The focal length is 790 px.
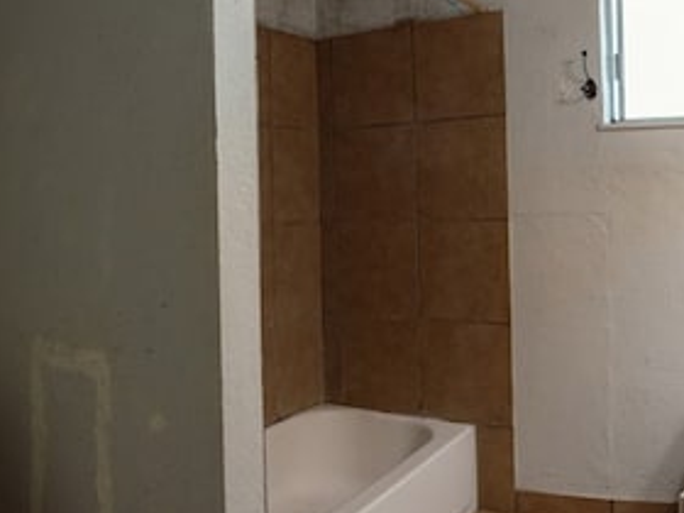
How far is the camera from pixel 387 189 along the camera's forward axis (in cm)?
333

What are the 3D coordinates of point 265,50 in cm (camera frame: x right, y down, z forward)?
(-31, -82, 309)

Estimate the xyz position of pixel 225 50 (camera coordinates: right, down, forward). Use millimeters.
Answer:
(-216, -382, 1429)

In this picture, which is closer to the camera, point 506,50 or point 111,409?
point 111,409

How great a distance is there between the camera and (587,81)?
2.97m

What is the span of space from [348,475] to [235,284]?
2103mm

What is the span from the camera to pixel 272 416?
10.7 feet

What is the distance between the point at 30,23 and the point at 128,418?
3.26 ft

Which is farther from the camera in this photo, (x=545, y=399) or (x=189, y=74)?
(x=545, y=399)

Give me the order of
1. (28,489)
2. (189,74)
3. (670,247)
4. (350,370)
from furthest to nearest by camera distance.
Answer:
(350,370) → (670,247) → (28,489) → (189,74)

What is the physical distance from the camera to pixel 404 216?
330 cm

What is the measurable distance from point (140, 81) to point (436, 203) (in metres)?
1.86

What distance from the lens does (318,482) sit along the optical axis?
335 cm

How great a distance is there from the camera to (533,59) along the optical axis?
3.03 m

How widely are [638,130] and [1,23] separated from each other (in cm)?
221

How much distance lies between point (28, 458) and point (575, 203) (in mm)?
2090

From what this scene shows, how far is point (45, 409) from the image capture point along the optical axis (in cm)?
190

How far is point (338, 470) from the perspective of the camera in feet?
11.1

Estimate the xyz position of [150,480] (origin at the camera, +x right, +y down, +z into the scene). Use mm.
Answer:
(-389, 447, 1613)

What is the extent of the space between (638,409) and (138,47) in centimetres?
233

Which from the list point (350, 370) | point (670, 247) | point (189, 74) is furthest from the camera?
point (350, 370)

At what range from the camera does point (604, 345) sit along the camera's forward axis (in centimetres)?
306

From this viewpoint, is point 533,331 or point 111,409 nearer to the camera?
point 111,409
